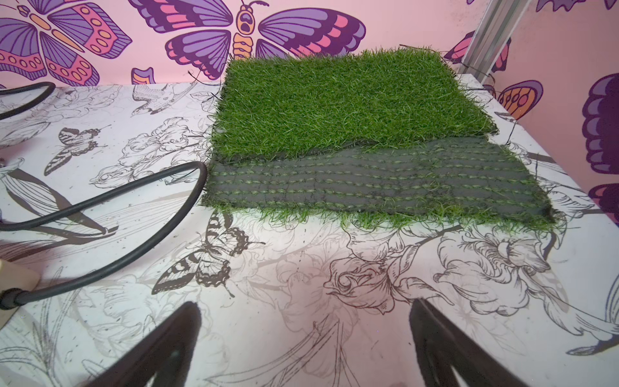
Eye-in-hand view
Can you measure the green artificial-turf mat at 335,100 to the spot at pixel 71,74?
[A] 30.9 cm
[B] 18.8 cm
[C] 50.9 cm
[C] 50.9 cm
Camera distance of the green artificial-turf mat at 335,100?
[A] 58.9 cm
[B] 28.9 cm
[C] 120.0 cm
[B] 28.9 cm
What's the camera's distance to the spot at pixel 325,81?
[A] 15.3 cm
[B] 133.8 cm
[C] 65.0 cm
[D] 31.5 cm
[D] 31.5 cm
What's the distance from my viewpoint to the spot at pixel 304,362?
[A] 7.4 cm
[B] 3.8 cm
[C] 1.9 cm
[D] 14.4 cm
[D] 14.4 cm
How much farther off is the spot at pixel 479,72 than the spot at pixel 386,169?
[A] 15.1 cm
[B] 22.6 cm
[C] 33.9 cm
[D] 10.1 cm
[A] 15.1 cm
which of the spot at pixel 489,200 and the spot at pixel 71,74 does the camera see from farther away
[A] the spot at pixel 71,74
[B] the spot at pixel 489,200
[A] the spot at pixel 71,74
